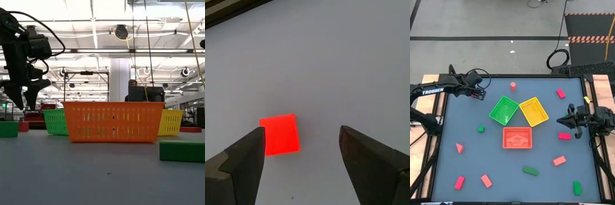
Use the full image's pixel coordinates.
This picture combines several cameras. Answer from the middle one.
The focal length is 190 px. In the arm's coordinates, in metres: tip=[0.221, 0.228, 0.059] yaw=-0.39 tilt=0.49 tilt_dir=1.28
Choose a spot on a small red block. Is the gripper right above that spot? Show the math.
Small red block: pixel (281, 135)
Spot straight below the gripper: (300, 134)
Gap right in the picture: about -0.015 m
Gap up in the picture: about -0.001 m
Picture right, in the arm's axes = (cos(yaw), sin(yaw)) = (cos(-0.39), sin(-0.39)) = (0.925, -0.380)
Picture up, in the arm's axes = (-sin(yaw), cos(yaw)) = (0.380, 0.925)
Move = gap right * picture right + gap up * picture up = -0.015 * (0.925, -0.380) + (-0.001) * (0.380, 0.925) = (-0.014, 0.005) m
New position = tip + move = (0.221, 0.228) + (-0.014, 0.005) = (0.207, 0.233) m
Length of the move = sqrt((-0.014)^2 + 0.005^2) = 0.015 m
Lined up (within 0.02 m)? 0.015 < 0.02, so yes
